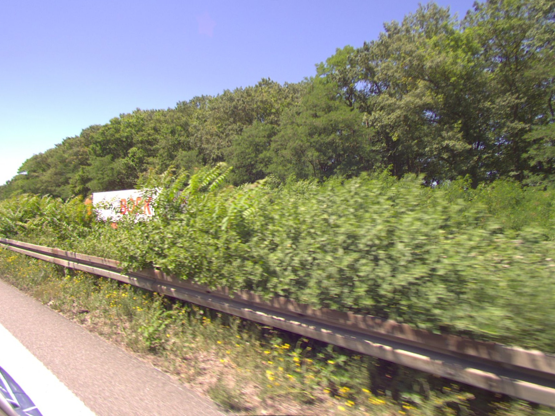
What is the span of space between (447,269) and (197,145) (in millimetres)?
57404

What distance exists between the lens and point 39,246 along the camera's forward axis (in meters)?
8.03

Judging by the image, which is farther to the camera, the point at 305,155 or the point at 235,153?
the point at 235,153

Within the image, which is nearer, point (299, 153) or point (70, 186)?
point (299, 153)

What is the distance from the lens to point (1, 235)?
10.4 m

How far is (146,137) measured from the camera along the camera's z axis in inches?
2696

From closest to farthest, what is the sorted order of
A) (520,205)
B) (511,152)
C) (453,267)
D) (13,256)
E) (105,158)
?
(453,267), (13,256), (520,205), (511,152), (105,158)

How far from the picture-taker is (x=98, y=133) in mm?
73283

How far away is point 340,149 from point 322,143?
6.83 ft

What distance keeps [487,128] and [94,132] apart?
254 ft

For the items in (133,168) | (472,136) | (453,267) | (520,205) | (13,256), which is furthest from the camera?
(133,168)

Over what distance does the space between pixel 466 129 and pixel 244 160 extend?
27201mm

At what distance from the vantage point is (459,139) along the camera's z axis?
105 ft

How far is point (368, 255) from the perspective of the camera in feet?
8.59

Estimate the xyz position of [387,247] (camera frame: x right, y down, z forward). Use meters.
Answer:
(0.86, 0.30, 2.69)

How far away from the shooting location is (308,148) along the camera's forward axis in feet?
130

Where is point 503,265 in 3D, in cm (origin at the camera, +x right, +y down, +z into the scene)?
(131, 33, 200)

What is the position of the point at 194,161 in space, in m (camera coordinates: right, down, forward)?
(-13.10, -7.06, 54.34)

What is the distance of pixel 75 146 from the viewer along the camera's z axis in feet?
261

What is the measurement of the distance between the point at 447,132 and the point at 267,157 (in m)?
20.3

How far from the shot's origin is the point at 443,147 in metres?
33.1

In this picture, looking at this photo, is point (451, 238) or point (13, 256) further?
point (13, 256)

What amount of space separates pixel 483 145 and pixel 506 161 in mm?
3018
